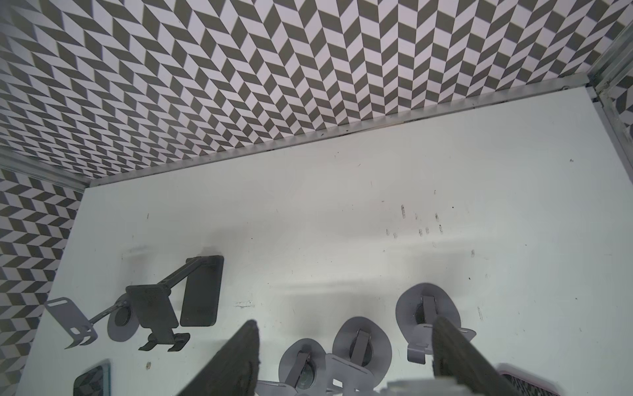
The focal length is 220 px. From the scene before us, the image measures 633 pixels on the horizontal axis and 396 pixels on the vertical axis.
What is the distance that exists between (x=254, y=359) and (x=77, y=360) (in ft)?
2.078

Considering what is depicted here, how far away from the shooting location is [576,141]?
0.335 metres

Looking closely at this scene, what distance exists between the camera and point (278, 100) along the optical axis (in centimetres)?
38.5

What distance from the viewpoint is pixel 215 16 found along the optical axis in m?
0.264

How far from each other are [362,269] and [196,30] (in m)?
0.378

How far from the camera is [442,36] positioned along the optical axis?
0.301m

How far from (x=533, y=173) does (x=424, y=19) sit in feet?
0.858

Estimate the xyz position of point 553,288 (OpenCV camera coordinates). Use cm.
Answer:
(28.0, 9.7, 28.9)

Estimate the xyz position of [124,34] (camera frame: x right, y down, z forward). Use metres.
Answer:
(-0.266, -0.202, 0.275)

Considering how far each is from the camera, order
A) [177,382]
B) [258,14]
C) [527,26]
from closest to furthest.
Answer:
[258,14], [527,26], [177,382]

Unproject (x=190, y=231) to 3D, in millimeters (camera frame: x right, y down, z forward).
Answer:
(-311, 46, 462)

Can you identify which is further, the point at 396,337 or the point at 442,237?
the point at 442,237

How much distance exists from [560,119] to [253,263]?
1.830 ft

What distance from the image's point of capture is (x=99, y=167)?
0.536 meters

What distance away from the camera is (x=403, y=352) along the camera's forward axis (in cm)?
30.8

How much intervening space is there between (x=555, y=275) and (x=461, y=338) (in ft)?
1.068

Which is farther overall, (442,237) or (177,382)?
(177,382)

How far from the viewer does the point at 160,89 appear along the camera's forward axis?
34.9 cm

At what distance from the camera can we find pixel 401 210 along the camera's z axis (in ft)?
1.206

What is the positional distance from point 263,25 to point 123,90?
25.7 cm

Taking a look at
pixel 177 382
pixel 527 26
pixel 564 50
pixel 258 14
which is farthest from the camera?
pixel 177 382

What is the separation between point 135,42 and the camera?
0.931 feet

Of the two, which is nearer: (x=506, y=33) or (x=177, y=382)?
(x=506, y=33)
